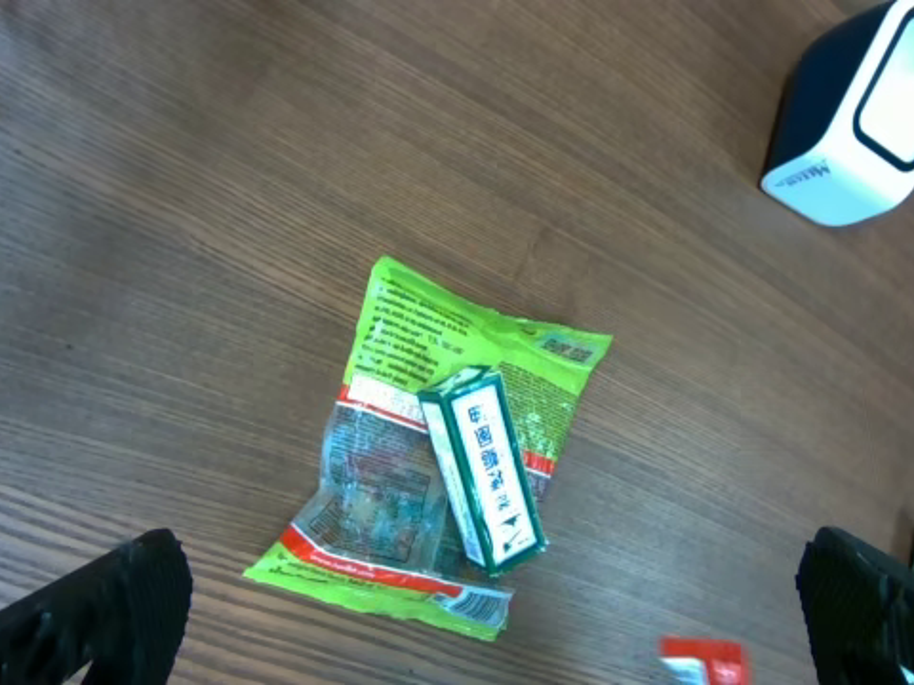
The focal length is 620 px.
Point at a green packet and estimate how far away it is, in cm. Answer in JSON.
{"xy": [368, 552], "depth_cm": 28.2}
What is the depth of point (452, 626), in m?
0.324
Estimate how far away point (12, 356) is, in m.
0.252
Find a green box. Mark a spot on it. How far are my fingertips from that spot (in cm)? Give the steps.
Where the fingertips would meet: pixel (492, 563), depth ≈ 9.5 cm
Green box: pixel (465, 406), depth ≈ 28.4 cm
Forward = object depth − fingertip depth = 28.4 − 9.5 = 18.9 cm
Right of the fingertips ≈ -1.4 cm
Down from the fingertips ≈ -0.5 cm
Straight-line distance = √(forward² + right² + down²) = √(18.9² + (-1.4)² + (-0.5)²) = 19.0 cm
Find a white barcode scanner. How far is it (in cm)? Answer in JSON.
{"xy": [884, 75], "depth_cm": 37.2}
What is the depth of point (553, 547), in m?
0.360
